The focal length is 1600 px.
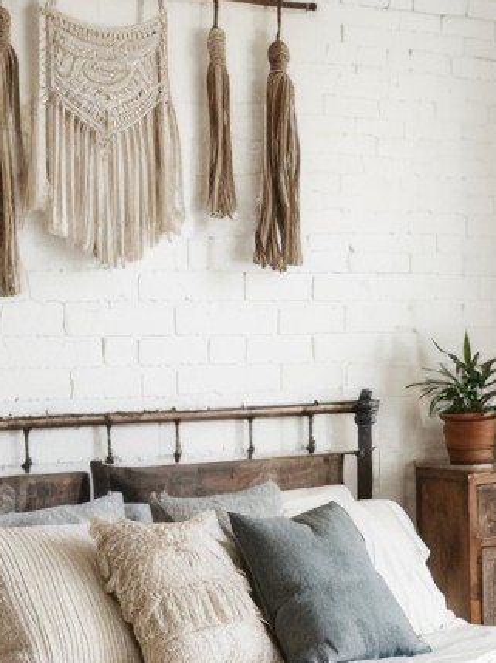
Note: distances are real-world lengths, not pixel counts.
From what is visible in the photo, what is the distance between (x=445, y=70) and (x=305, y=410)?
3.99 feet

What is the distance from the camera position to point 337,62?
4866 mm

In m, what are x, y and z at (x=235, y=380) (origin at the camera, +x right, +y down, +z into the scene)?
(-0.04, 0.14, 4.65)

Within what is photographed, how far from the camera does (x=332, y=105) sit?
4.86m

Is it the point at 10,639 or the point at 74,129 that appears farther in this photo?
the point at 74,129

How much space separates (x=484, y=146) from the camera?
517 centimetres

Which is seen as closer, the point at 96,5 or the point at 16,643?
the point at 16,643

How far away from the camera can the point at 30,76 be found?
4.34 metres

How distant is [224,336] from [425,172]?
0.91m

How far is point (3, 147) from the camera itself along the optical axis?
4.22m

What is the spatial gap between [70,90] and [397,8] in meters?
1.19

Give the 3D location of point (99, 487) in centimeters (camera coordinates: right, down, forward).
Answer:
(-39, 42, 428)

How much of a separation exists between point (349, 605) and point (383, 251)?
151cm

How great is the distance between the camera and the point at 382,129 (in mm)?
4954

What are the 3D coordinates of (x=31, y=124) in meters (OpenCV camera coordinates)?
(-0.58, -0.55, 4.31)

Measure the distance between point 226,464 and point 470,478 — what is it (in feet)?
2.38

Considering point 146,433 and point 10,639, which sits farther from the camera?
point 146,433

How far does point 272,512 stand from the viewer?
4203 mm

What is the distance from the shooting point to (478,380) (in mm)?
4857

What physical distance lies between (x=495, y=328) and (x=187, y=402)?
1177 millimetres

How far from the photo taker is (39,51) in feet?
14.2
